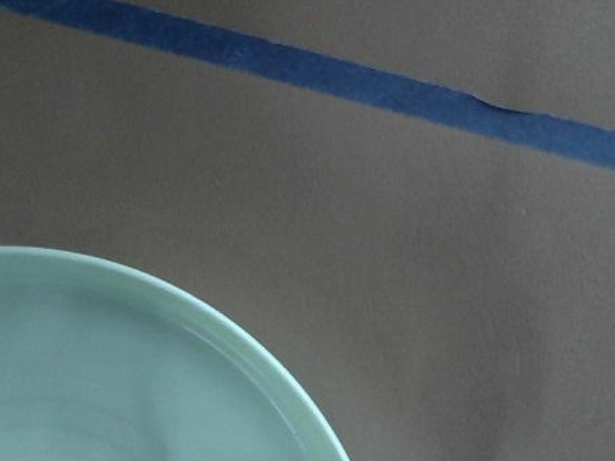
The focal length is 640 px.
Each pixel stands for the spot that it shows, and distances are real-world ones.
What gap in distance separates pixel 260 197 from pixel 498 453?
9.5 cm

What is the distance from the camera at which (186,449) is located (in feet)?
0.55

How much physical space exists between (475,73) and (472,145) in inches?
0.76

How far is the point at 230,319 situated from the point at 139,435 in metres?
0.04

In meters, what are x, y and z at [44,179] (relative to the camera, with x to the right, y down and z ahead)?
(-0.073, -0.014, 0.178)

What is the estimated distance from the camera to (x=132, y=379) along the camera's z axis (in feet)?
0.55

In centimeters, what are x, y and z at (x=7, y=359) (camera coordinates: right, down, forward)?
(-7.9, 3.4, 17.0)

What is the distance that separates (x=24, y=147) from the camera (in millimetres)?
178

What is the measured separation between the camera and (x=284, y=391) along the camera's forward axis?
0.534 feet

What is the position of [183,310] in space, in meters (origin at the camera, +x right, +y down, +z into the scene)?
(-0.032, 0.021, 0.165)

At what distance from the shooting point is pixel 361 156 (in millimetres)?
174

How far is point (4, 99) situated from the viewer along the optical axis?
7.00 inches

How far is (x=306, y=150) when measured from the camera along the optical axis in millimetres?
174

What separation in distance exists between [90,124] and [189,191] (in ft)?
0.11

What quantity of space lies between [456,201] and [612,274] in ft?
0.15

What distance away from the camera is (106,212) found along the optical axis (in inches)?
6.98

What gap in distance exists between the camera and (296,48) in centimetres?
17.4

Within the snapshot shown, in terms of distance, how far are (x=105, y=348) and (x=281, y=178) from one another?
65 millimetres
